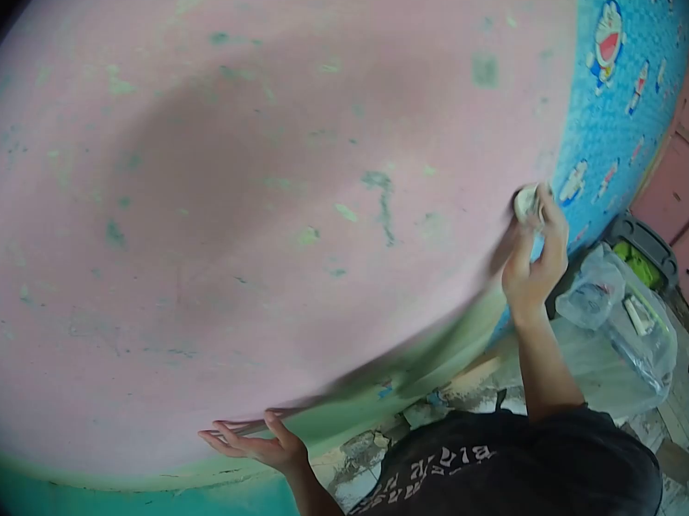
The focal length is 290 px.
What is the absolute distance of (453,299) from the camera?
1.278 feet

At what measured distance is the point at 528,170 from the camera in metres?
0.23

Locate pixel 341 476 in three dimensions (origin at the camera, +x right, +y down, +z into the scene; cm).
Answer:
(-5.0, 120.5, 123.7)

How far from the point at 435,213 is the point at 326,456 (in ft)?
5.27

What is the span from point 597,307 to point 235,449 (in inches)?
30.34

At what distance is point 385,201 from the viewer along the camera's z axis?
0.611 feet

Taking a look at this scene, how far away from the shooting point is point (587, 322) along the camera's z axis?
422 millimetres

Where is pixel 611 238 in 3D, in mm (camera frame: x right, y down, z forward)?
(1107, -104, 793)

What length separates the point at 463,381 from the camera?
131.3 cm

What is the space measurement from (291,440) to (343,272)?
30.8cm

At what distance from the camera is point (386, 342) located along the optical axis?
38.2cm

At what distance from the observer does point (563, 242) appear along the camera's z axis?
0.25 meters

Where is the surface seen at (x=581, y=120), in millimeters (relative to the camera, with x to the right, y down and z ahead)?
(263, -166, 211)

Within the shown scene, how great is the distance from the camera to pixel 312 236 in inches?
7.11

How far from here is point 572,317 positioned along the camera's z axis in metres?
0.45
